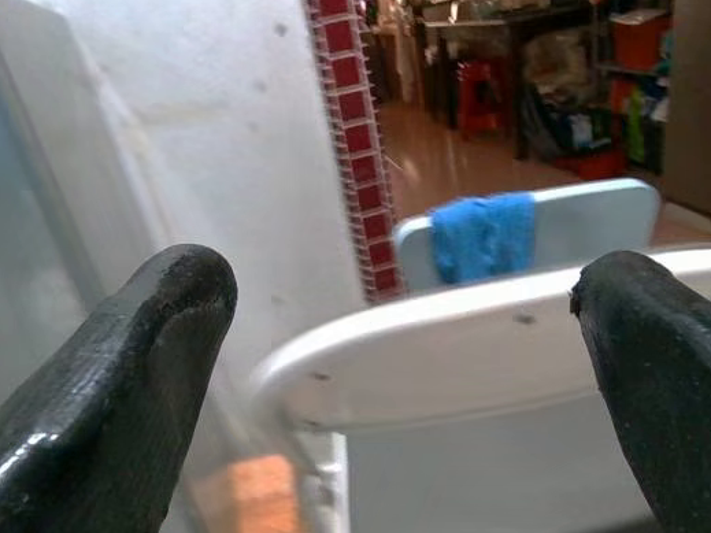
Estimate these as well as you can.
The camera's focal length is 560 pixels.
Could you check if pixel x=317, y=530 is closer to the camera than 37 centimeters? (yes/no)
No
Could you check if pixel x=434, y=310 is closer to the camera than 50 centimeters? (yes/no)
Yes
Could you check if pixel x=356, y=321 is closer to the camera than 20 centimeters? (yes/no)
No
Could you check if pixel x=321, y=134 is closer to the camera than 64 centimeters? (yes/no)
No
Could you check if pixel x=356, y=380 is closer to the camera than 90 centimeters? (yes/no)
Yes
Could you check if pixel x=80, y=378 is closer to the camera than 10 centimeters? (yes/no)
Yes
